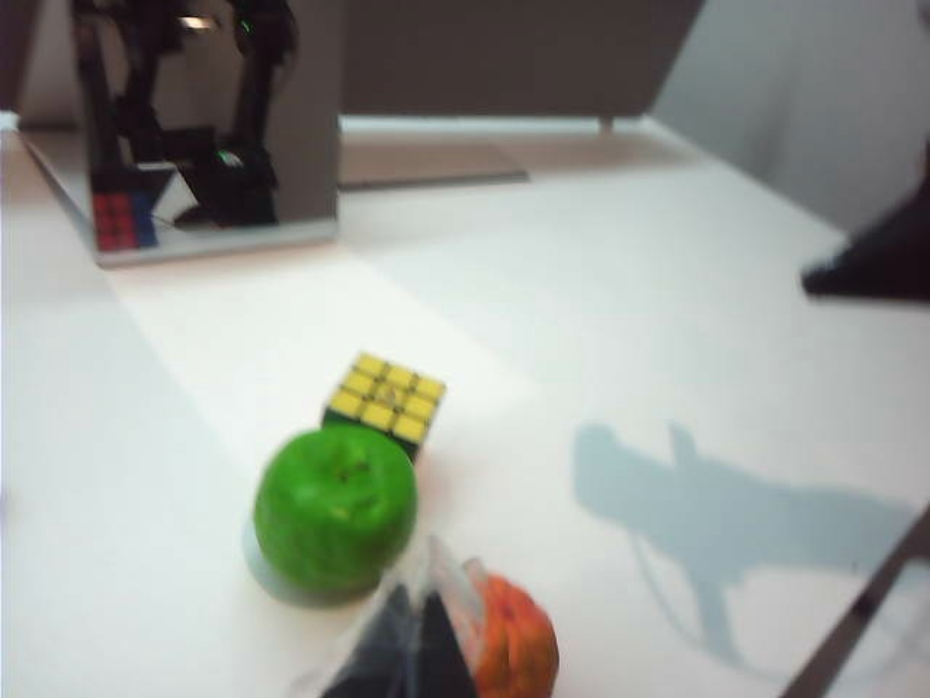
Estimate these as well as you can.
**Question:** Looking through the back of a transparency of this image, is the green apple on the right or left of the fruit near 518,668?
**Answer:** right

**Question:** In a y-up frame laid over the photo, is the y component of the offset vector from the green apple toward the fruit near 518,668 negative or positive?
**Answer:** negative

**Question:** Suppose a robot labels objects in order along a horizontal pass, and the fruit near 518,668 gets an earlier label than the green apple. Did it start at the left or right?
**Answer:** right

